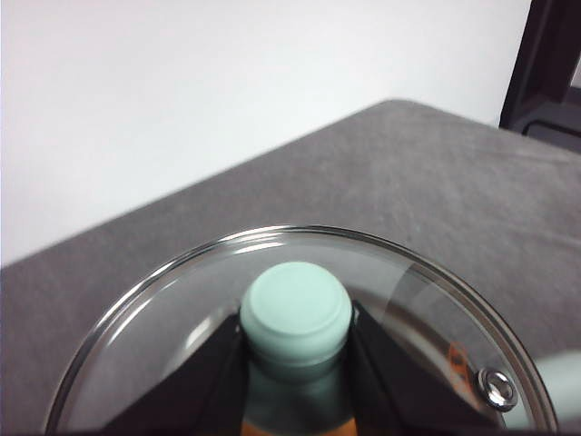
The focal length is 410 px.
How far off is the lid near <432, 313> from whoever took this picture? 6.4 inches
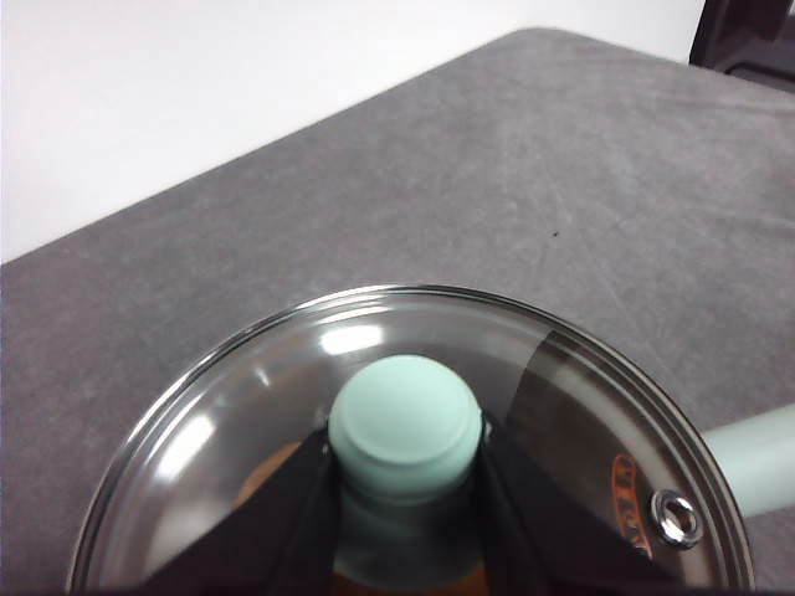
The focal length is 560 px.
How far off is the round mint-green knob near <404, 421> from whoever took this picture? 4.2 inches
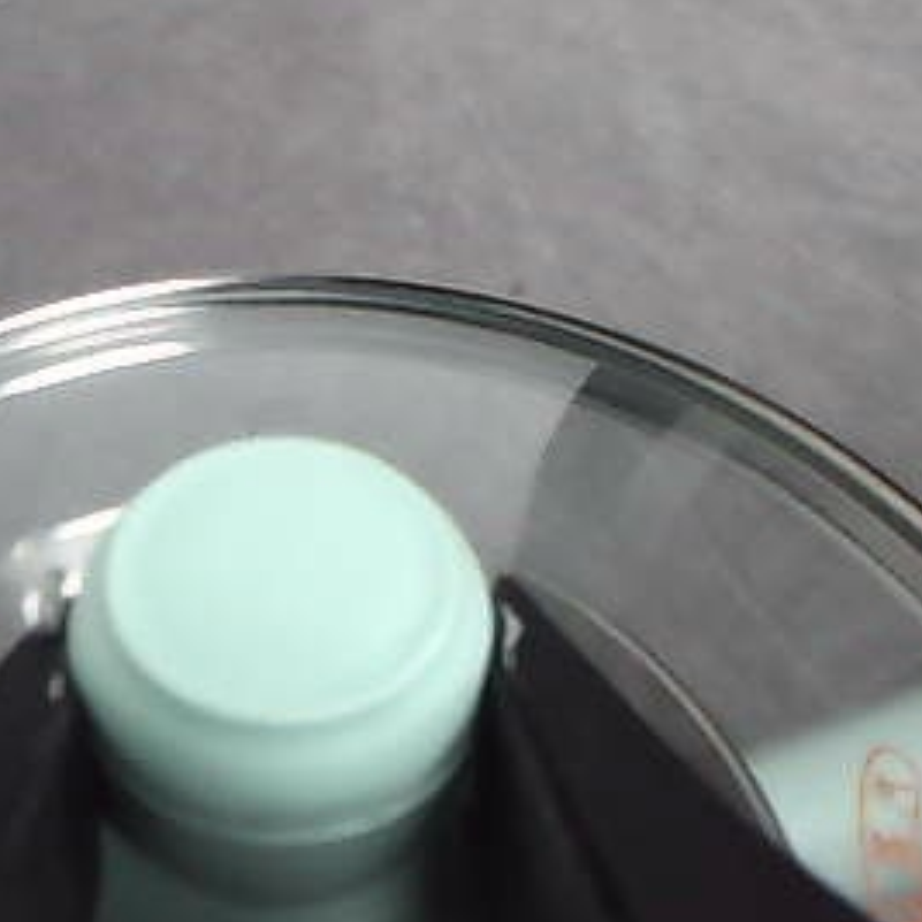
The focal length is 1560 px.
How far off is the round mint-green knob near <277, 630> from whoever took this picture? 4.1 inches
